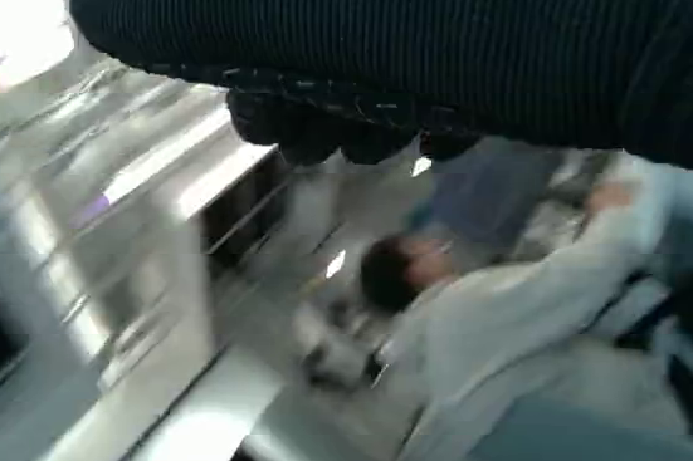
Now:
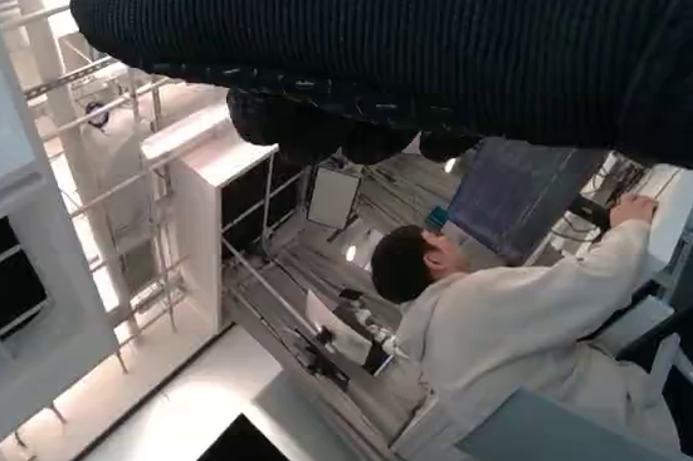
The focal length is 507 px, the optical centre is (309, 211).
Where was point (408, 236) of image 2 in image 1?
[394, 241]
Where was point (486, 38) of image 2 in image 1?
on the gripper
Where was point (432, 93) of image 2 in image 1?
on the gripper
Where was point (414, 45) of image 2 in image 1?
on the gripper
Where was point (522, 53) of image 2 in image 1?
on the gripper
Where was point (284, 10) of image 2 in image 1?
on the gripper
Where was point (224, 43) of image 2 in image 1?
on the gripper
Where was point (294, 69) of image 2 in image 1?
on the gripper
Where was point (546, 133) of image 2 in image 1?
on the gripper
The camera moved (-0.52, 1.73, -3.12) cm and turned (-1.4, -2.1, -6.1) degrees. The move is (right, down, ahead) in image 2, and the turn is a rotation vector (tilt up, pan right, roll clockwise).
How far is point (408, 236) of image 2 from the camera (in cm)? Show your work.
Same point in image 1: (394, 241)
Lens distortion: small
Without the rotation = (394, 241) rotated by (1.4, 2.1, 6.1) degrees = (410, 239)
Disparity in y = 239 - 236 = 3 px, too small to triangulate
Depth ≈ 117.8 cm
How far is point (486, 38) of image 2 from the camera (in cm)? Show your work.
Same point in image 1: it moves with the camera, so can't triangulate
Depth ≈ 5.6 cm
